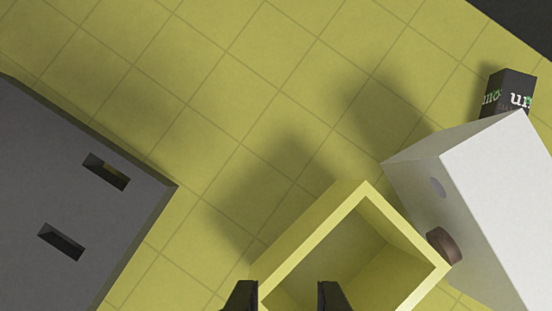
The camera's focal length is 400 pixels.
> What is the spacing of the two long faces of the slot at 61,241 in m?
0.01
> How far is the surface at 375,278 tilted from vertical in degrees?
0
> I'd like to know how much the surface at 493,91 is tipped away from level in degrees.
90
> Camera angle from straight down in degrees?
4
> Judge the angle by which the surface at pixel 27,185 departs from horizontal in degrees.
0
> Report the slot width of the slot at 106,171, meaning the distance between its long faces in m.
0.01
